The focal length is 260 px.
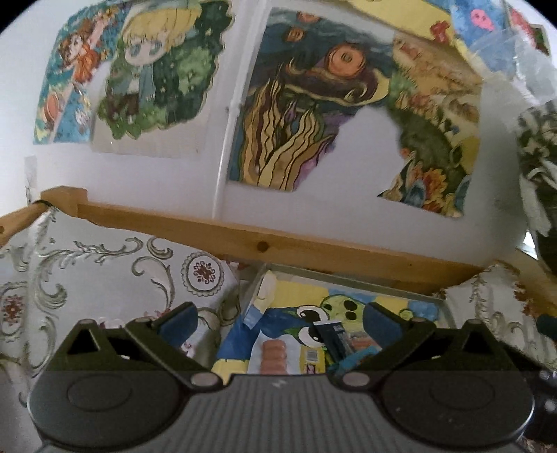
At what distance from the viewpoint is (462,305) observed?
0.378 metres

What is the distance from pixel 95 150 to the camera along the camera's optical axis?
416mm

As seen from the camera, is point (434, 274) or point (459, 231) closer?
point (434, 274)

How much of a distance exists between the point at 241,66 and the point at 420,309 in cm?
55.4

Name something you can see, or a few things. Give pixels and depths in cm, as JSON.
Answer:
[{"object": "yellow labelled pack", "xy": [311, 357], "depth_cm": 31.0}, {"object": "shallow metal tray", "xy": [334, 276], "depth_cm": 44.0}, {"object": "wooden rail", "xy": [243, 237], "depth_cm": 42.5}, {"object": "dark packet", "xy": [332, 336], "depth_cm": 35.4}]

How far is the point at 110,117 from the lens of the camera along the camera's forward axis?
15.61 inches

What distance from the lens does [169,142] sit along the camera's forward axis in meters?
0.426

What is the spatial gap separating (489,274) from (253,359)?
0.462m

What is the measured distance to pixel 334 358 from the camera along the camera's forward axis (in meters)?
0.318

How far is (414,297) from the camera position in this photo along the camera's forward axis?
16.85 inches

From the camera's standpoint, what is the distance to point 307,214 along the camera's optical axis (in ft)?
1.598

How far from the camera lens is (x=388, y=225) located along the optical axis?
501mm

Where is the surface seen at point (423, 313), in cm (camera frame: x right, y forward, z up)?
(26.3, 41.2, -13.1)

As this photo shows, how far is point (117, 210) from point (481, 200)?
2.618 ft

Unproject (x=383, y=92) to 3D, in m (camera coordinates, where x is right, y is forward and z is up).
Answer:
(0.199, 0.411, 0.290)

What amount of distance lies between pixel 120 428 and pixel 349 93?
20.44 inches

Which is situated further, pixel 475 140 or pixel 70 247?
pixel 475 140

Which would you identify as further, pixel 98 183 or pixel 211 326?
pixel 98 183
